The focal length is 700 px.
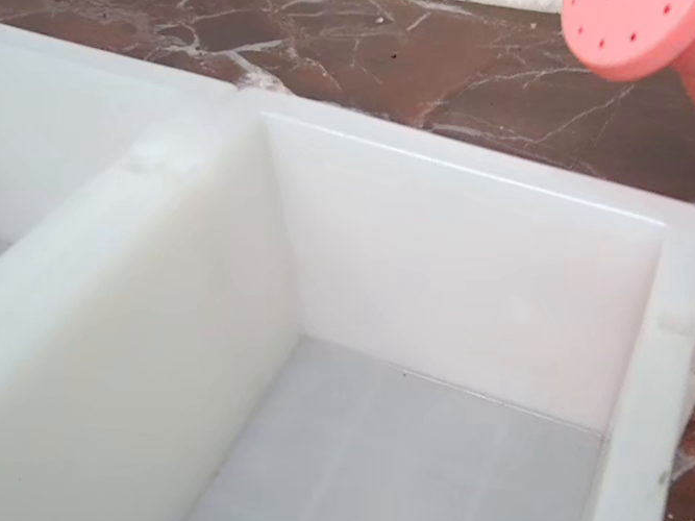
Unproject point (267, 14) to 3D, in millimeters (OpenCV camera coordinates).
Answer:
(-36, -118, 395)

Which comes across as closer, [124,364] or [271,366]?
[124,364]

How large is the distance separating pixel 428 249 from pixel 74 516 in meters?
0.094

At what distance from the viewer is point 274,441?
20.5cm

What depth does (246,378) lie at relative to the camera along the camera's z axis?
0.204 meters

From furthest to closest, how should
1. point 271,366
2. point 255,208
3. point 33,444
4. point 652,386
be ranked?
point 271,366 → point 255,208 → point 33,444 → point 652,386

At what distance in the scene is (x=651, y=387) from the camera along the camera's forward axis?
0.116 metres

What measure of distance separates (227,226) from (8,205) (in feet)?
0.383

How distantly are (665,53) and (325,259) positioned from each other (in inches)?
4.07

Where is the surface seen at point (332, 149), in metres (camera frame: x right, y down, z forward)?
(-0.002, -0.024, 0.176)

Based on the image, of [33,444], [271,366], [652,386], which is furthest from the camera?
[271,366]

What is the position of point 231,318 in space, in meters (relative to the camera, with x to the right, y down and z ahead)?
(-0.027, 0.014, 0.188)

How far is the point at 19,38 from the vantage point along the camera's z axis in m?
0.217

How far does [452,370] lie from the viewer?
0.685 feet

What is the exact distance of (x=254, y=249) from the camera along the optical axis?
0.191m

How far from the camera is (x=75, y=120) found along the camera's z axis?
21.7 cm

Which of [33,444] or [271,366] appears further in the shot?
[271,366]

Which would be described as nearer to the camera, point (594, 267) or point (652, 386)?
point (652, 386)

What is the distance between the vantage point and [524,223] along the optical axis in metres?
0.162

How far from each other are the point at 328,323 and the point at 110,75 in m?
0.084

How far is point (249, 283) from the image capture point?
192mm

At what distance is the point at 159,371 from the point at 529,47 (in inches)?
10.32

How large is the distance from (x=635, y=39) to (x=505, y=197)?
0.139 feet
